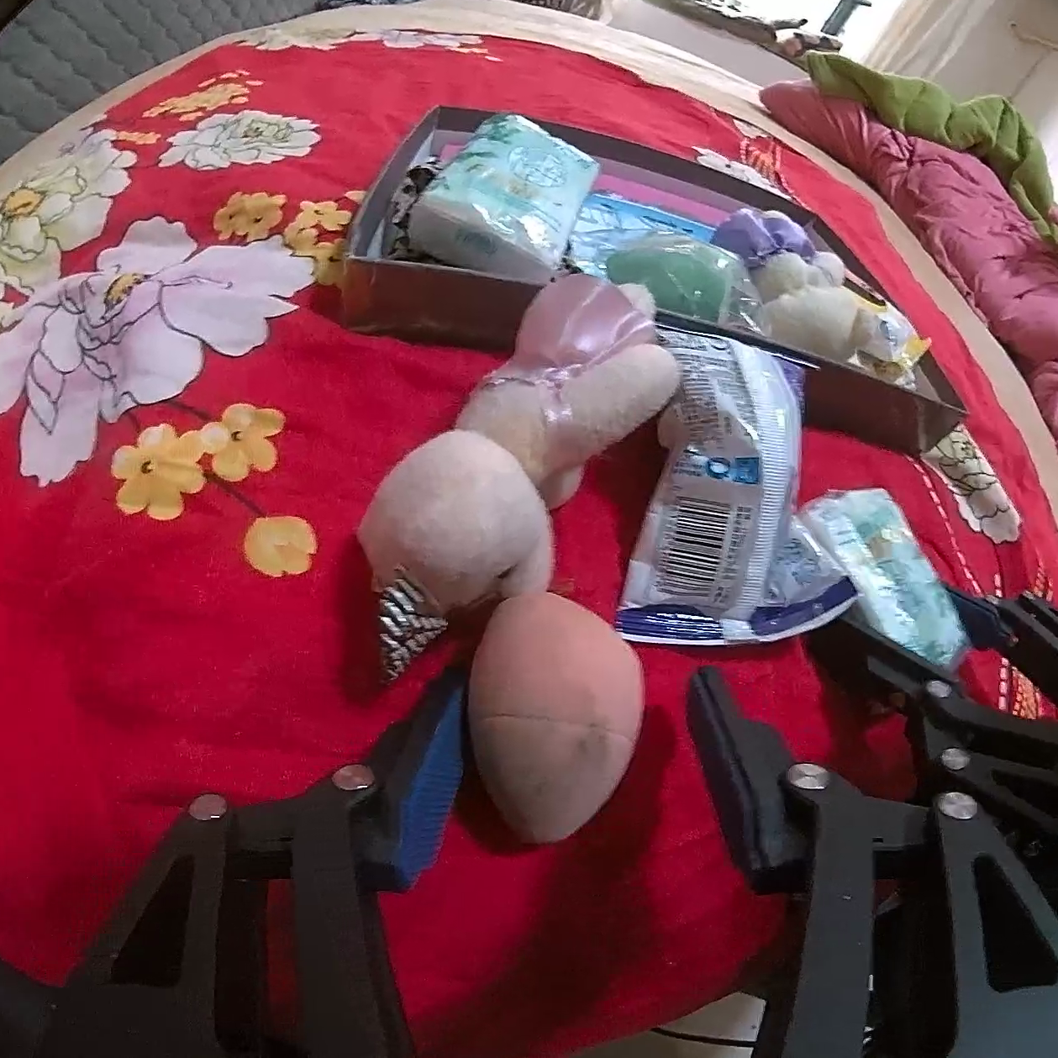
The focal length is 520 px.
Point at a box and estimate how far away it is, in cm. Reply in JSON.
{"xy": [445, 302], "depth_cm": 14.7}
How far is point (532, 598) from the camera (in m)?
0.108
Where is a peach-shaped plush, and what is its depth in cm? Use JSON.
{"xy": [555, 723], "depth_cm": 9.2}
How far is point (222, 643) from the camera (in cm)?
9.7
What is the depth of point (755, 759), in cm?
8.3
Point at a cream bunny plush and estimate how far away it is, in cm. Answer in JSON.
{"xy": [504, 462], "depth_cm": 10.4}
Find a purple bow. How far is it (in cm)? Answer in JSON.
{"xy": [767, 234], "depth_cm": 21.0}
